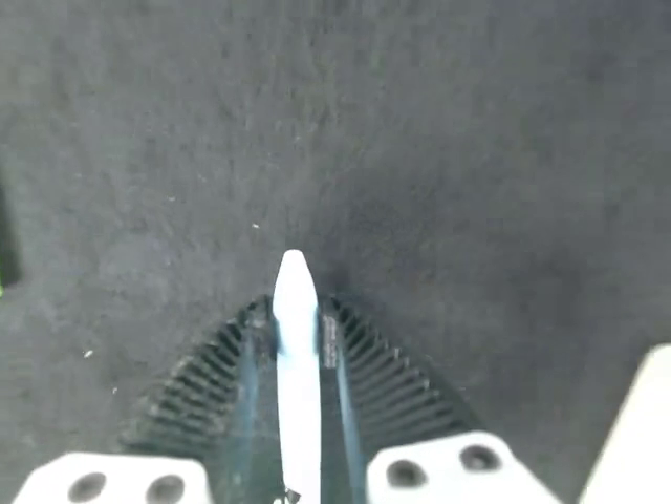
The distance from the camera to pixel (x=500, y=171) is 13.2 cm.
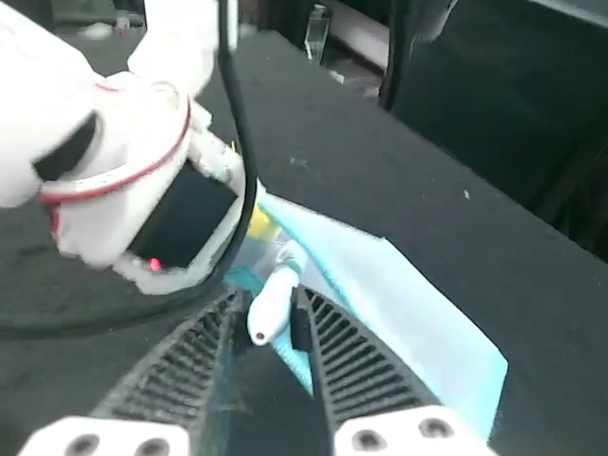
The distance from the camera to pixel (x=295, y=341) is 12.6 cm.
